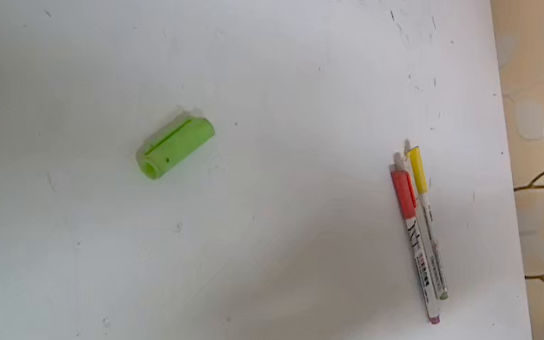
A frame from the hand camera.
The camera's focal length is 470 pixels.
Measured from the camera, the spot at pixel (210,188) is 265 millimeters away.
In this image, the depth of the spot at pixel (245,127) is roughly 290 millimeters.
The depth gap between the spot at pixel (133,230) and the farther spot at pixel (234,16) is 70 millimeters.
The estimated depth of the spot at pixel (96,48) from the camera is 239 millimeters.
Comparing the spot at pixel (456,36) and the spot at pixel (429,119), the more distant object is the spot at pixel (456,36).
From the spot at pixel (234,16) to the spot at pixel (456,36) it is 357 millimeters.
The estimated distance from the spot at pixel (429,119) to the spot at pixel (96,48) is 331 millimeters.
The distance separating the spot at pixel (133,230) and the spot at pixel (245,127) is roughly 90 millimeters.
